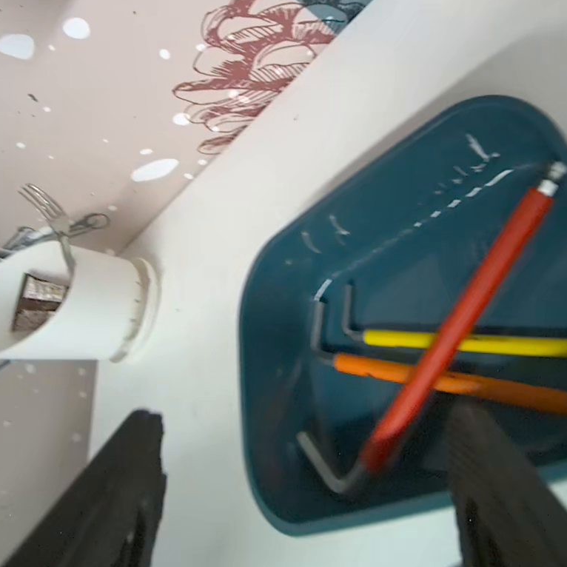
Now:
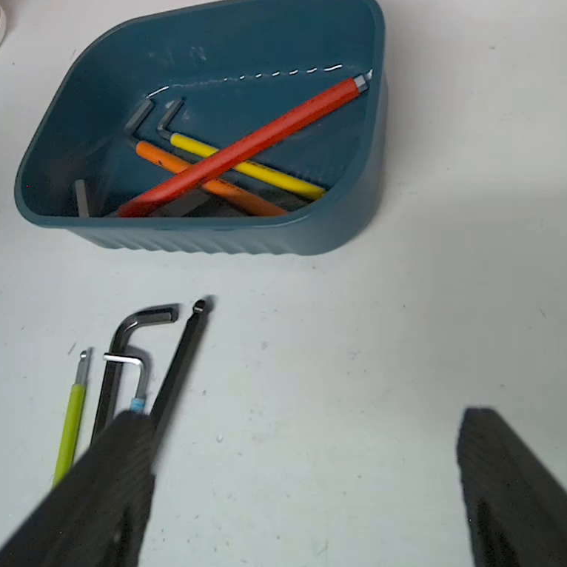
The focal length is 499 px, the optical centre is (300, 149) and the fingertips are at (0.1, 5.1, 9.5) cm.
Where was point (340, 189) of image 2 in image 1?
out of view
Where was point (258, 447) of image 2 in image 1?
out of view
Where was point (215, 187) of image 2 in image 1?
[449, 385]
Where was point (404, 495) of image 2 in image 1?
out of view
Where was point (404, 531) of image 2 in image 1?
out of view
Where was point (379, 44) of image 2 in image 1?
[549, 130]
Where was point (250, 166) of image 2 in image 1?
[476, 340]
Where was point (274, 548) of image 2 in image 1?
out of view
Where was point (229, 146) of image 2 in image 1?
[443, 328]
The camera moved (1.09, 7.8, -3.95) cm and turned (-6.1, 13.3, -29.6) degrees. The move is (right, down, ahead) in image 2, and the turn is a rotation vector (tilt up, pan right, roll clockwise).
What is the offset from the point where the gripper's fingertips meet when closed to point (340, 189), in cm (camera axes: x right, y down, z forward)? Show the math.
Same point in image 1: out of view, so can't triangulate
Depth ≈ 23.8 cm
Right of the camera = (x − centre x) × depth ÷ focal length = (340 − 300) × 23.8 ÷ 499 = 1.9 cm
Down from the camera = (y − centre y) × depth ÷ focal length = (189 − 149) × 23.8 ÷ 499 = 1.9 cm
Offset = (right, down, depth) − fingertips = (1.9, 1.9, 23.8) − (0.1, 5.1, 9.5) = (1.8, -3.2, 14.3) cm
Between the fingers? no
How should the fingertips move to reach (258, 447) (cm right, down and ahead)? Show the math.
Same point in image 1: out of view, so can't triangulate
Depth ≈ 25.2 cm
Right of the camera ≈ -2.1 cm
Down from the camera ≈ 14.1 cm
Offset = (right, down, depth) − fingertips = (-2.1, 14.1, 25.2) − (0.1, 5.1, 9.5) = (-2.2, 9.0, 15.7) cm
Between the fingers? no
